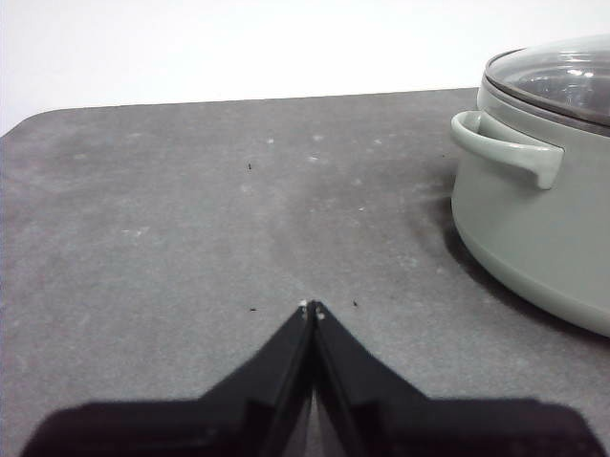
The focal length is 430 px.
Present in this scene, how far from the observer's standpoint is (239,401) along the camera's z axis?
0.06m

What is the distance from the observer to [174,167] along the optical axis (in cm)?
50.6

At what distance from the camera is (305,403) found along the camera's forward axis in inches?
4.68

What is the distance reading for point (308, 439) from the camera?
22.2 centimetres

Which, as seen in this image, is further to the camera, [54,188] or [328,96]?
[328,96]

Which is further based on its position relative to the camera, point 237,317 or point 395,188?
point 395,188

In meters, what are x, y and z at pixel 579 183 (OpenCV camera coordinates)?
(0.145, -0.024, 0.229)

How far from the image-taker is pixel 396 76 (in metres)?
0.75

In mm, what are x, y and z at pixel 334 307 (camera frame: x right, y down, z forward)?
(21, 56, 304)

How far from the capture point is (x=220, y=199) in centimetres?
44.0

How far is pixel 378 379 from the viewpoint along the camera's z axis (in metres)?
0.09

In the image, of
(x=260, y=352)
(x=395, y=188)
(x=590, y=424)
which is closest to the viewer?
(x=260, y=352)

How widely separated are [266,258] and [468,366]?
0.561 feet

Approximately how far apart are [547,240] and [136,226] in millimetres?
329

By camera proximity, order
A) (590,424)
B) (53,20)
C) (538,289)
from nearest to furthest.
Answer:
1. (590,424)
2. (538,289)
3. (53,20)

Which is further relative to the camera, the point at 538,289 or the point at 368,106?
the point at 368,106

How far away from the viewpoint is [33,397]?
0.813 feet

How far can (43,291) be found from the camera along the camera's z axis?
32.5 cm

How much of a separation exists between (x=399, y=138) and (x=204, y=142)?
10.14 inches

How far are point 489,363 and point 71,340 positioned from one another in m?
0.26

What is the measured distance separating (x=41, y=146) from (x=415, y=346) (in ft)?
1.76

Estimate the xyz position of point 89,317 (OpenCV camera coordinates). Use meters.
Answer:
(-0.147, 0.061, 0.300)

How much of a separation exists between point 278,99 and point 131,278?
48.5 cm
